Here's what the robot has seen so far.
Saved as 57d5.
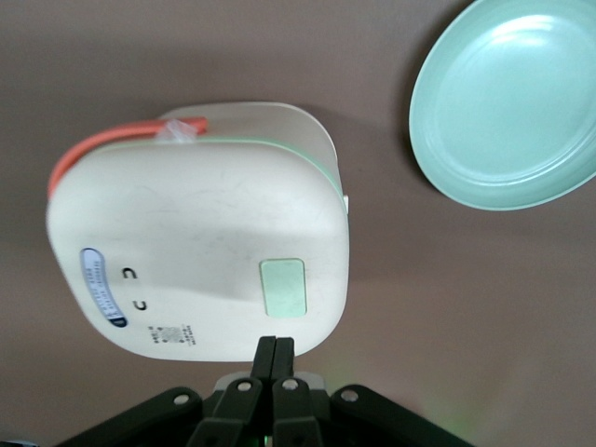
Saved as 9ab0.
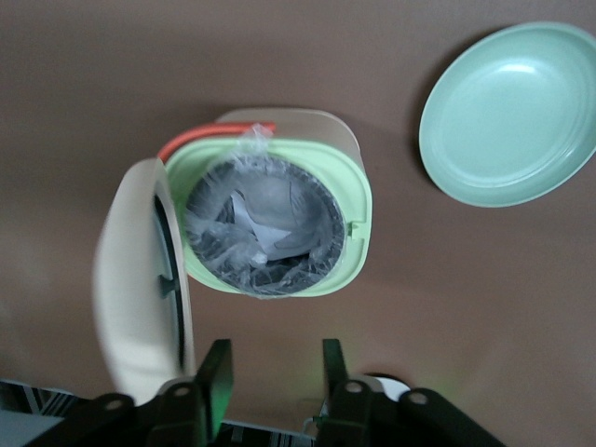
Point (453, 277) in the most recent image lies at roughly 0.530 m from the camera.
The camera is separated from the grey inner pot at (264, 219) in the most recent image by 0.307 m.
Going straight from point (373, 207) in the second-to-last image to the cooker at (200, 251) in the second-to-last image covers 0.231 m.
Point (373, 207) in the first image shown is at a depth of 0.388 m.
